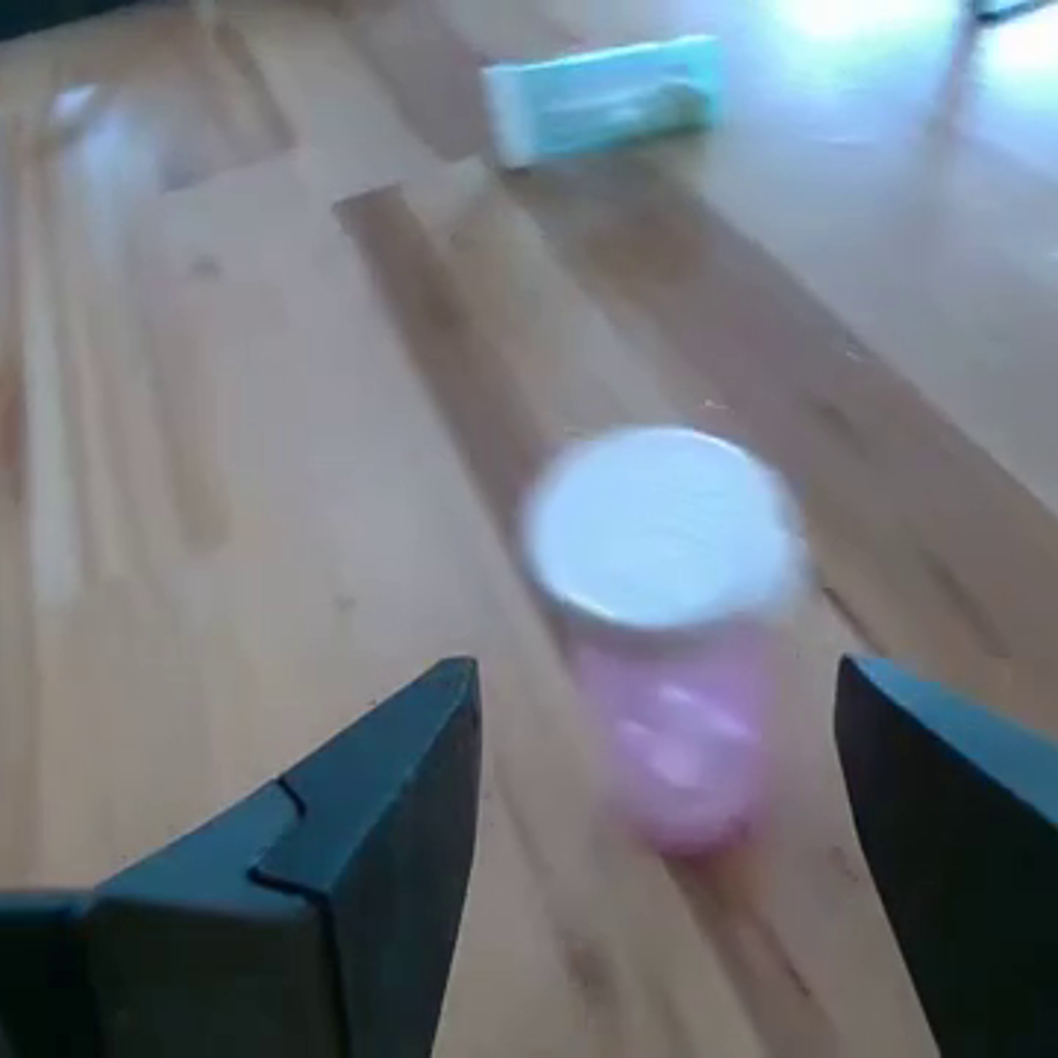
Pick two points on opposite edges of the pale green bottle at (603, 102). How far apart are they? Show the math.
Actual size ≈ 6.5 cm
Endpoints: (489, 119), (722, 85)
Apparent size = √((722 - 489)² + (119 - 85)²) = 235 px
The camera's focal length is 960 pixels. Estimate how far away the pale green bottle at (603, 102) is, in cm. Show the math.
Distance = focal length × actual size / apparent size = 960 × 6.5 / 235 = 26.6 cm
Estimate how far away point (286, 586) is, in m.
0.18
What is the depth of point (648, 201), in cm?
24.6
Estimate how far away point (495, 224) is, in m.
0.25
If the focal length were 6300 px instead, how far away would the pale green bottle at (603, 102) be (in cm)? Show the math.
Distance = focal length × actual size / apparent size = 6300 × 6.5 / 235 = 174.3 cm
